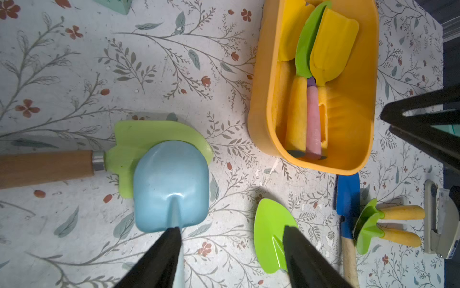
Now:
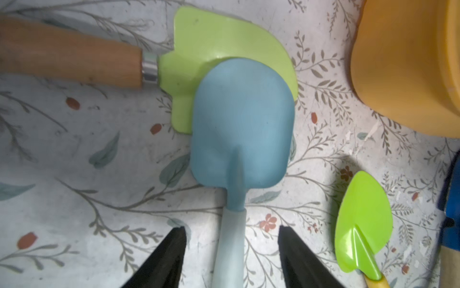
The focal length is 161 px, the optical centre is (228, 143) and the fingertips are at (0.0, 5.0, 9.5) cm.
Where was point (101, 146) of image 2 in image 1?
[64, 219]
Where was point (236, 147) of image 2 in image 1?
[170, 201]
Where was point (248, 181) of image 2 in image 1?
[182, 223]
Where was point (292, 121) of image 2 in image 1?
[208, 174]
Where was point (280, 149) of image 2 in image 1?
[203, 194]
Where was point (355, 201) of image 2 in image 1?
[265, 218]
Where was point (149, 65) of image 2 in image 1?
[97, 160]
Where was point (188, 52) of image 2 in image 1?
[128, 144]
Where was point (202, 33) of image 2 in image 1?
[136, 131]
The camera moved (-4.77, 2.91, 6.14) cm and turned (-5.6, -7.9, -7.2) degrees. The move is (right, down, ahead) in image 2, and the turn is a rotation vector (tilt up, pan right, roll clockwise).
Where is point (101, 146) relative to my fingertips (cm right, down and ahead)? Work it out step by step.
Same point in image 1: (64, 219)
Lens distortion: small, but non-square pixels can throw off triangulation
Depth: about 10.4 cm
Right of the camera = (x - centre x) * depth / focal length = (101 - 228) * 10.4 / 161 = -8.2 cm
Down from the camera = (y - centre y) * depth / focal length = (146 - 143) * 10.4 / 161 = 0.2 cm
Offset = (right, down, depth) - fingertips = (-8.2, 0.2, 10.4) - (0.0, 5.0, 9.5) = (-8.2, -4.8, 0.9) cm
Between the fingers? no
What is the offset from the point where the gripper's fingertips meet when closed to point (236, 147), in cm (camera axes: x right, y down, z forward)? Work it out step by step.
Same point in image 1: (170, 201)
Lens distortion: small
Without the rotation = (170, 201) rotated by (5.6, 7.9, 7.2) degrees = (190, 176)
Shift in x = 190 - 236 = -46 px
Pixels from centre = 190 - 228 = -38 px
Depth = (focal length * move right - pixels from centre * move ahead) / shift = (161 * (-4.77) - (-38) * 6.14) / (-46) = (-767.97 - (-233.32)) / (-46) = -534.65 / (-46) = 11.6 cm
Right of the camera = (x - centre x) * depth / focal length = (236 - 228) * 11.6 / 161 = 0.6 cm
Down from the camera = (y - centre y) * depth / focal length = (147 - 143) * 11.6 / 161 = 0.3 cm
Offset = (right, down, depth) - fingertips = (0.6, 0.3, 11.6) - (0.0, 5.0, 9.5) = (0.6, -4.7, 2.1) cm
Between the fingers? no
